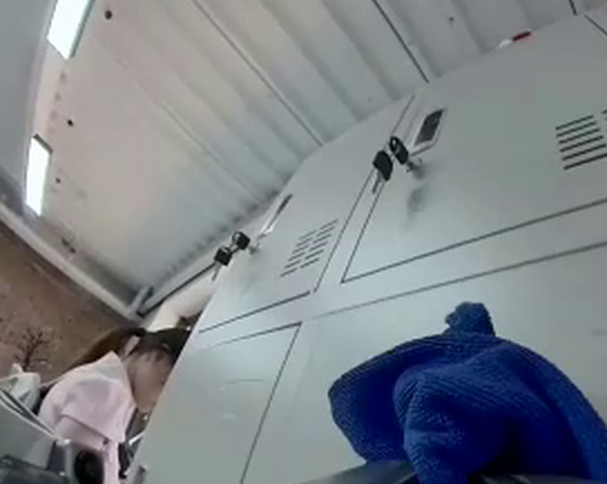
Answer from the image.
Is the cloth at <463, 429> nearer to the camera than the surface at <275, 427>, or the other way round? The cloth at <463, 429>.
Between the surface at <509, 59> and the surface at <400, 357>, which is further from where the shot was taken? The surface at <509, 59>.
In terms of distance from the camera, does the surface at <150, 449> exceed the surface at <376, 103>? Nope.
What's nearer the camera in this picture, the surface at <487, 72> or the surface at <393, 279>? The surface at <393, 279>.
